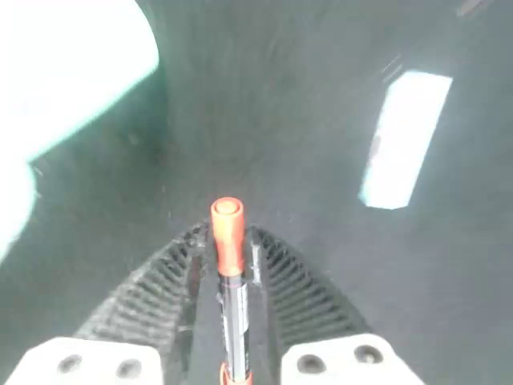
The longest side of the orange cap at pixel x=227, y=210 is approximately 2.9 cm.
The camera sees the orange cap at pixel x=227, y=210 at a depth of 12.7 cm.
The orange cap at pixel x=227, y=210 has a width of 1.0 cm.
